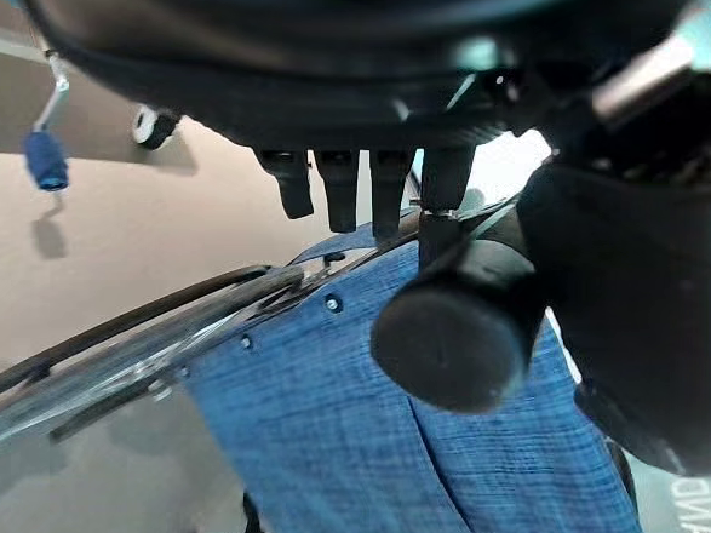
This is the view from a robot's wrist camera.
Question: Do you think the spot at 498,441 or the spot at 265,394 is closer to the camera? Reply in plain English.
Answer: That's the spot at 498,441.

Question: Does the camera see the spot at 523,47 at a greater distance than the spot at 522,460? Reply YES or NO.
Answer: NO

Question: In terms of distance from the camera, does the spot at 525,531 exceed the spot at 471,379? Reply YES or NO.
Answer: YES

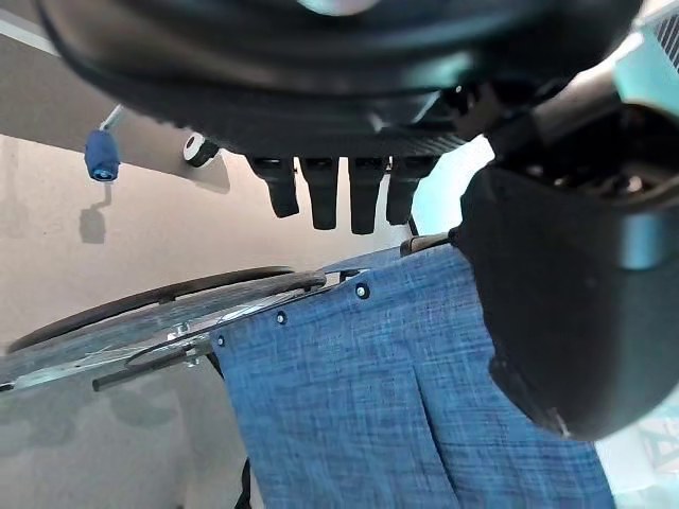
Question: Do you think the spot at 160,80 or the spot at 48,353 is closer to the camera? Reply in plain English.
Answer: That's the spot at 160,80.

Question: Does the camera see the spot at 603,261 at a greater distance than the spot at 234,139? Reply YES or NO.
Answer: NO

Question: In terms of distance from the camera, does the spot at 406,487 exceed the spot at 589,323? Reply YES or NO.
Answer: YES

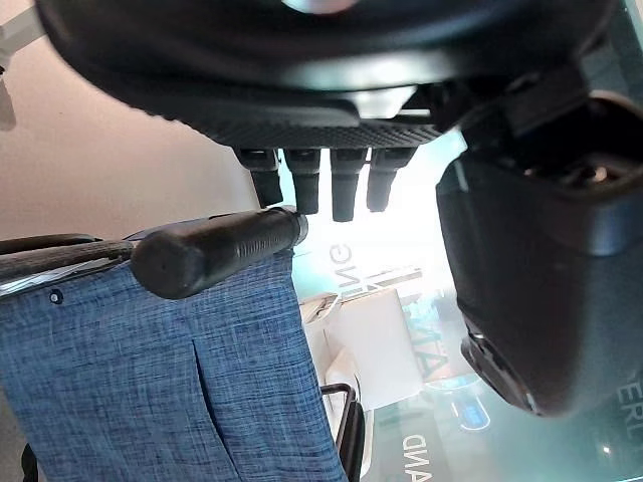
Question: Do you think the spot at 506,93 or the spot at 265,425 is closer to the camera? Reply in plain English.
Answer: That's the spot at 506,93.

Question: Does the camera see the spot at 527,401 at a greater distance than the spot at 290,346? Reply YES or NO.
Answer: NO

